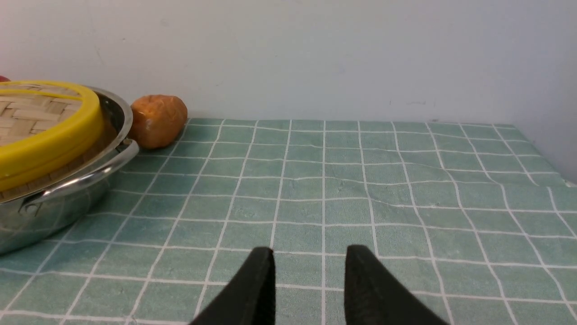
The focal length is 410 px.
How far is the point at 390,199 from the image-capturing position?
43.6 centimetres

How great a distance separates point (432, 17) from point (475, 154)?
17.9 centimetres

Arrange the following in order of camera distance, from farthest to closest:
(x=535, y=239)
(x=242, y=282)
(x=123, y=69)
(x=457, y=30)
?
(x=123, y=69), (x=457, y=30), (x=535, y=239), (x=242, y=282)

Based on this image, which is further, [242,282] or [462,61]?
[462,61]

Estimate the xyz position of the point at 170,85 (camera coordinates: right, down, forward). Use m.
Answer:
(-0.182, -0.122, 0.588)

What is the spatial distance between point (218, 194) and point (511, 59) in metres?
0.41

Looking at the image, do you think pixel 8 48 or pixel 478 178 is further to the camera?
pixel 8 48

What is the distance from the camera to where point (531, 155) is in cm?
51.2

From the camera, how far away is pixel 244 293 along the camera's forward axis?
0.09 m

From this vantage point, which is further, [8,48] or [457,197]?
[8,48]

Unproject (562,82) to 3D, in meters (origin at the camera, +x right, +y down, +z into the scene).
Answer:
(0.356, -0.117, 0.551)

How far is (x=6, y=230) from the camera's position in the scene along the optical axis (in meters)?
0.34

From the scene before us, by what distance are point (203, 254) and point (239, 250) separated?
33 millimetres

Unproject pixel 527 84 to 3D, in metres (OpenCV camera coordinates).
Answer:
(0.311, -0.115, 0.555)

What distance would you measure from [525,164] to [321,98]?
0.27m

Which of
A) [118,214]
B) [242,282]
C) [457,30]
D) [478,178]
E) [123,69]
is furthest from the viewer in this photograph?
[123,69]

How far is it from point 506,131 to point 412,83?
14.7cm

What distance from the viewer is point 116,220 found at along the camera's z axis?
0.42 m

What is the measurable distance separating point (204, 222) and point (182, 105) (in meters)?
0.21

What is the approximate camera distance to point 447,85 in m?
0.56

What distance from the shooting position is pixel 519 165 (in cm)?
49.3

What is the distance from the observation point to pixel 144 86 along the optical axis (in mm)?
591

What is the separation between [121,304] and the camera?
0.32 m
